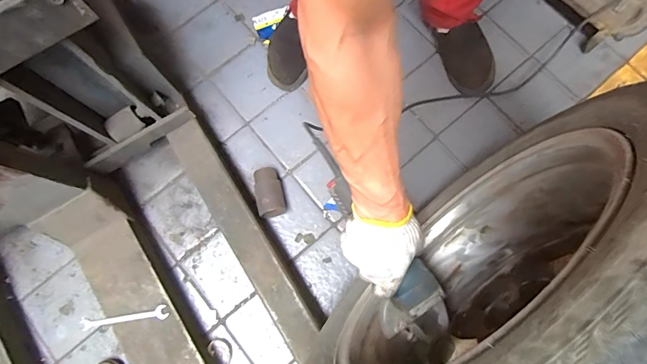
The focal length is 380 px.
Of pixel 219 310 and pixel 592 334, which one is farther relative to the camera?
pixel 219 310

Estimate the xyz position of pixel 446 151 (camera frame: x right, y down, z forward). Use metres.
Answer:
(0.278, -0.069, 0.873)

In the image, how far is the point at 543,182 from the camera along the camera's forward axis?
582mm

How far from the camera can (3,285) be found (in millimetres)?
819

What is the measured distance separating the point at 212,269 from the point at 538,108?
812mm

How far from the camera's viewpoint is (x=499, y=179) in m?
0.638

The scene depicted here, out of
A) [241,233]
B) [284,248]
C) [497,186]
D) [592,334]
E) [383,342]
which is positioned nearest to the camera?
[592,334]

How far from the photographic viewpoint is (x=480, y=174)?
26.59 inches

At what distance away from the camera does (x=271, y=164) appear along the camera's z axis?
0.878m

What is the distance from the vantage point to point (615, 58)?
91.0 cm

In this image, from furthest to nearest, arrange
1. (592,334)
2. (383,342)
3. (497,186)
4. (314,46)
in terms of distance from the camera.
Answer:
(497,186) > (383,342) > (314,46) > (592,334)

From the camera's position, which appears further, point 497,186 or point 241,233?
point 241,233

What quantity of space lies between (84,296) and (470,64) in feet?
3.247

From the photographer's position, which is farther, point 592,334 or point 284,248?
point 284,248

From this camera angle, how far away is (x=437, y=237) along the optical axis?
69.8 centimetres

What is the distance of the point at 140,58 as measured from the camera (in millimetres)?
715

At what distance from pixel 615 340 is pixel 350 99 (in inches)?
9.56

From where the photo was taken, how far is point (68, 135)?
755 mm

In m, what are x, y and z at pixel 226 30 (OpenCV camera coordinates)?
(-0.239, -0.375, 0.950)

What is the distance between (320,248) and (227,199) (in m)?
0.224

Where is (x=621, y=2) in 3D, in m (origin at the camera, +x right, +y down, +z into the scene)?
(0.652, -0.392, 0.842)

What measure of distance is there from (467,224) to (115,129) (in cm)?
67.1

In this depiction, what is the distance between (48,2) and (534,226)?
72.5 centimetres
